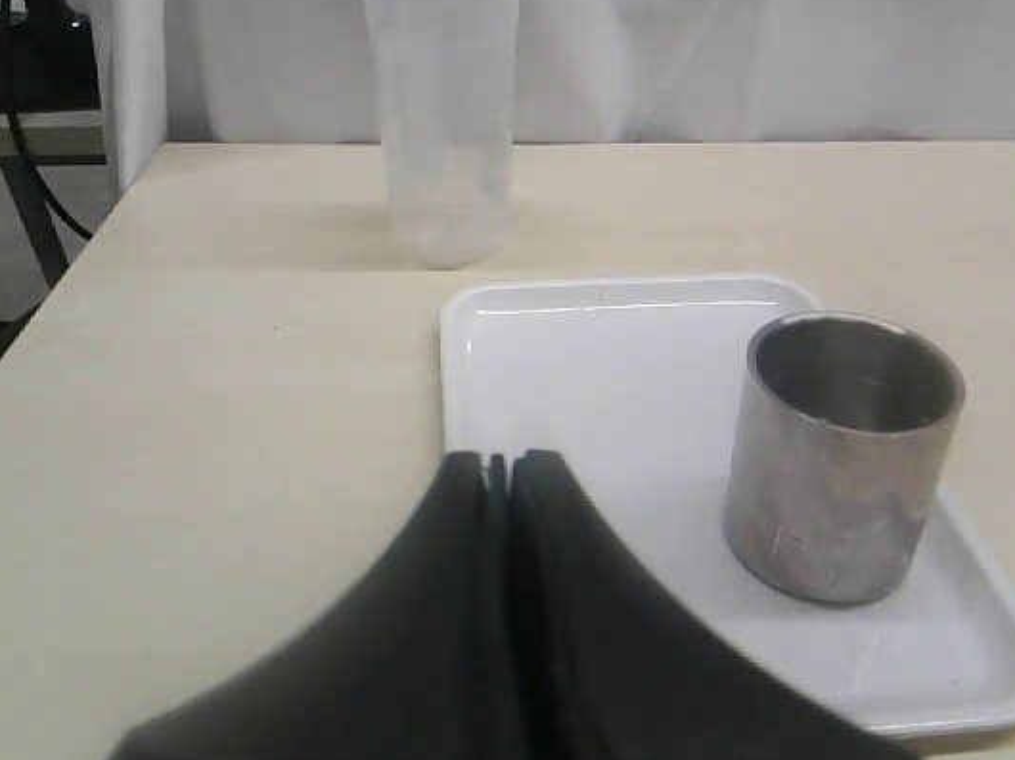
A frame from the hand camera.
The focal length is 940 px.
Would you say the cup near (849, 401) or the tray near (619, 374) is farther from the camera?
My answer is the tray.
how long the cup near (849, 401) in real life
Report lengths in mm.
It measures roughly 105 millimeters.
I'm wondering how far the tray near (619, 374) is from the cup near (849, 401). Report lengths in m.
roughly 0.118 meters
